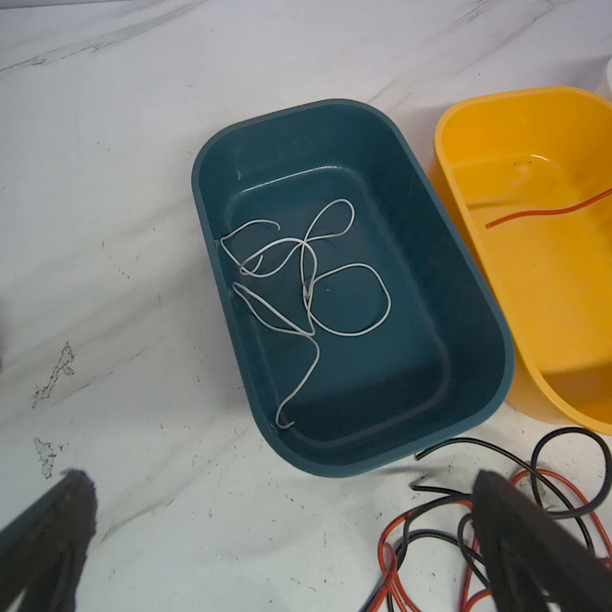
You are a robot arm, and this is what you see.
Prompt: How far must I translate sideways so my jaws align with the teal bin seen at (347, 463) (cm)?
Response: right 3.5 cm

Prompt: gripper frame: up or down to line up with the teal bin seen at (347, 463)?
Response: down

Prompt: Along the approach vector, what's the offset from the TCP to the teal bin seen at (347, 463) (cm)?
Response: 8.2 cm

